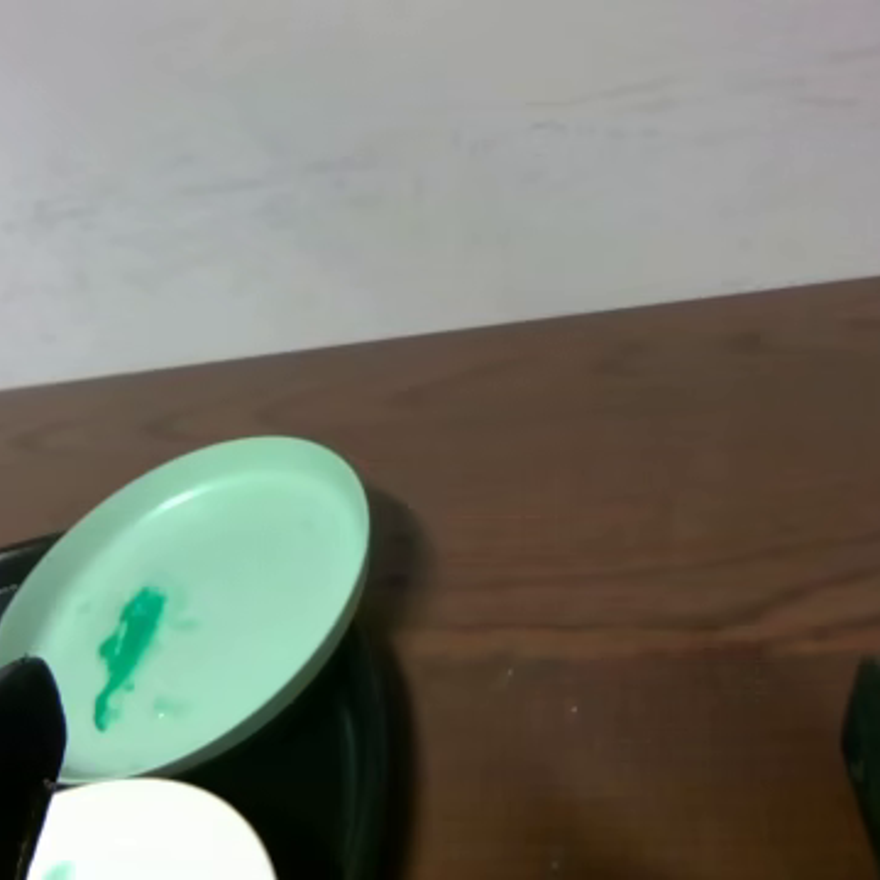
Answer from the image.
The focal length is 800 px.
if the hand moves 0.088 m straight ahead, does it still fall short of the black tray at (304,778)
Return a boolean. -> true
How do I reposition the tool tip sideways and up or down so it's aimed at the black tray? -> 0.05 m left, 0.16 m down
